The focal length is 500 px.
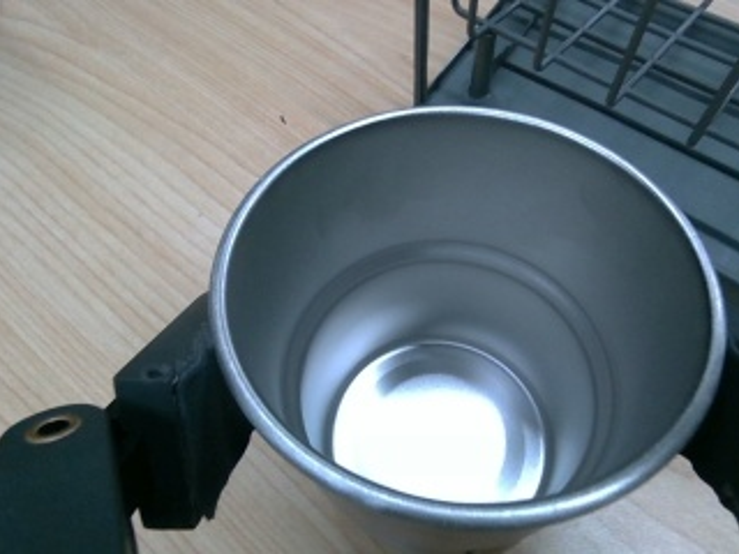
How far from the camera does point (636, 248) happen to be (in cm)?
7.8

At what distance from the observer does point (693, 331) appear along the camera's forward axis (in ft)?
0.213

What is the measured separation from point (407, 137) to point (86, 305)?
0.146 m

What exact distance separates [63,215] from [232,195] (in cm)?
6.6

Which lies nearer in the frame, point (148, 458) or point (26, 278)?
point (148, 458)

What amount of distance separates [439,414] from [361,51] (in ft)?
0.625

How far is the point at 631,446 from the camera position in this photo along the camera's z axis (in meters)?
0.069

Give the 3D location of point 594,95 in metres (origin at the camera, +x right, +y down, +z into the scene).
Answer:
(0.085, -0.069, 0.183)

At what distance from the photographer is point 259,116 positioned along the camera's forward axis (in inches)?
8.92

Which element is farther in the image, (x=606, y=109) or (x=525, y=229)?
(x=606, y=109)

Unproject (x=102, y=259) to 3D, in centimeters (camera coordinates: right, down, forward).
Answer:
(-9.8, -0.6, 19.2)

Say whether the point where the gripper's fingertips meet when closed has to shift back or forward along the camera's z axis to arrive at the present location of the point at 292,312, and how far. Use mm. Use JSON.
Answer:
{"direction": "back", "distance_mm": 19}

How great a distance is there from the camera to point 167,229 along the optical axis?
7.76 inches

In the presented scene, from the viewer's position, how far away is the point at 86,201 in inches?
8.19

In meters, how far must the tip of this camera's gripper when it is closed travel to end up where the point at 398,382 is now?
0.028

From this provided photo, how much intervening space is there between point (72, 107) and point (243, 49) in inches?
3.24

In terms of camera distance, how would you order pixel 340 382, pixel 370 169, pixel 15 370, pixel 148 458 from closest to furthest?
pixel 148 458 < pixel 370 169 < pixel 340 382 < pixel 15 370

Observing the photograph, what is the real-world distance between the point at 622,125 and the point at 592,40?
34 millimetres

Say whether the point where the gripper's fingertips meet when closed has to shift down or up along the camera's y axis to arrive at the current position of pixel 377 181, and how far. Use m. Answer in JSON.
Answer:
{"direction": "up", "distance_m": 0.024}

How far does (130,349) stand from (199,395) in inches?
4.66

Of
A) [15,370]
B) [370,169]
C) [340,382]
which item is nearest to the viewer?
[370,169]

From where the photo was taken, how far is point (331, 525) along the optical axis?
0.452 feet

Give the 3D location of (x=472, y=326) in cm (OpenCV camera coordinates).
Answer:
(2.5, 1.2, 12.1)

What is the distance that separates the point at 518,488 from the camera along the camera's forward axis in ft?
0.356

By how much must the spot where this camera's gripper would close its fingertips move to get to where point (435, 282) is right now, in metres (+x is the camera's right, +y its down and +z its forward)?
(-0.003, -0.005, 0.000)

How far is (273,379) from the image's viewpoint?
0.281 ft

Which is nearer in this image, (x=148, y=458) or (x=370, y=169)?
(x=148, y=458)
